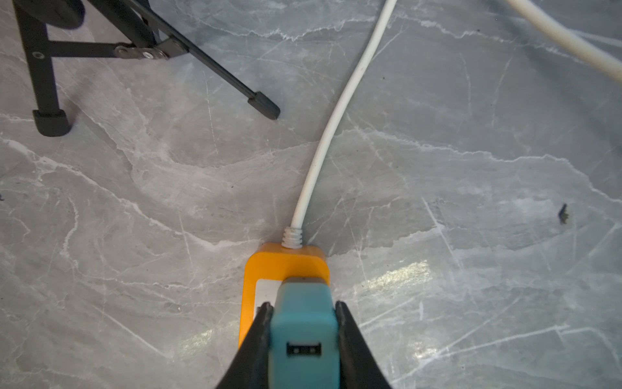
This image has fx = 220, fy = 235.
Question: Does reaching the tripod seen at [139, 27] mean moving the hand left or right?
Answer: Left, as far as I can tell.

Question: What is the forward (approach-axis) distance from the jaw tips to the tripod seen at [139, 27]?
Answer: About 10.2 cm along the axis.

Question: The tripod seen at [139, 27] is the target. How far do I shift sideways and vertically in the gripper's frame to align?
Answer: It's 10.5 cm left and 11.2 cm up.

